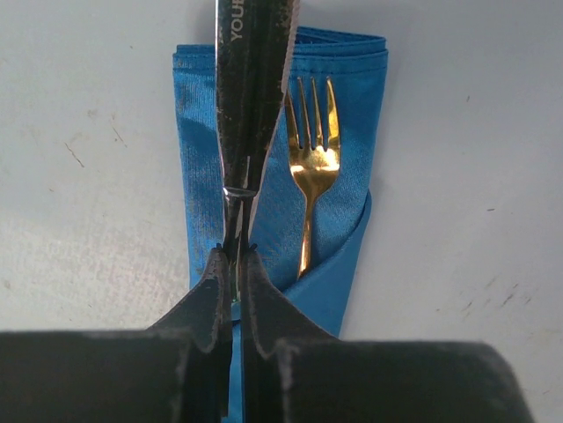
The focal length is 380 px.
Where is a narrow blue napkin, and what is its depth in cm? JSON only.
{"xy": [342, 56], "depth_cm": 15.0}
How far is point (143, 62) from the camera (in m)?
0.180
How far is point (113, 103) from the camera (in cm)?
19.0
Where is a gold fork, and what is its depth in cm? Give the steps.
Position in the image: (313, 156)
Endpoints: (293, 178), (337, 175)
Size in the image = √((337 - 293)² + (178 - 175)²) = 44 px
True size ≈ 2.0 cm
Depth = focal length × true size / size in the image = 380 × 2.0 / 44 = 17.3 cm
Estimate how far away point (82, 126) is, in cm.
19.7
